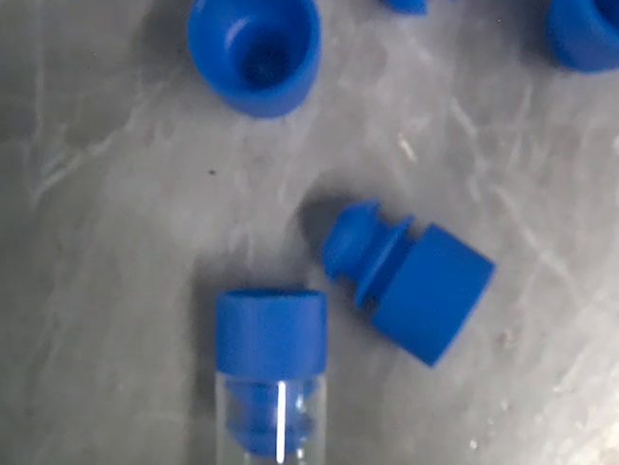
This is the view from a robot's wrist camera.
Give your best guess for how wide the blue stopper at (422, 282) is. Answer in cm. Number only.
1.3
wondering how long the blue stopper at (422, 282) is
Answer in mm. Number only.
20
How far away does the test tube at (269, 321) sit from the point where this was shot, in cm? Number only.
8.5
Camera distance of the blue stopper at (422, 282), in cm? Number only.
7.9
